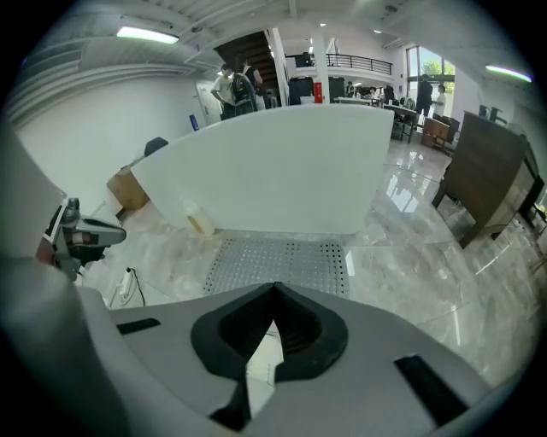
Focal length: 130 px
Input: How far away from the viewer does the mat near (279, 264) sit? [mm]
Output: 578
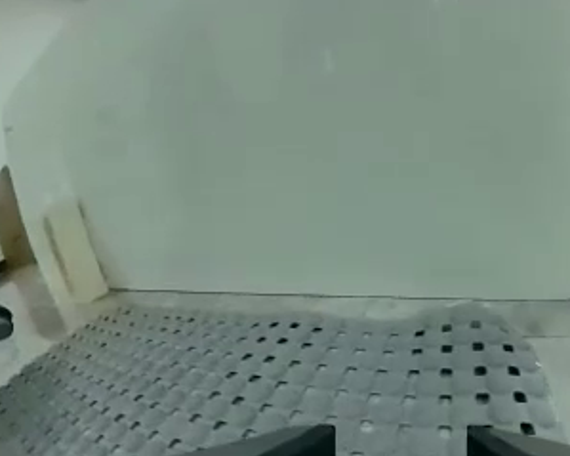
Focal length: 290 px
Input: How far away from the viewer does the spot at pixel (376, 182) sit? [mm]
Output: 293
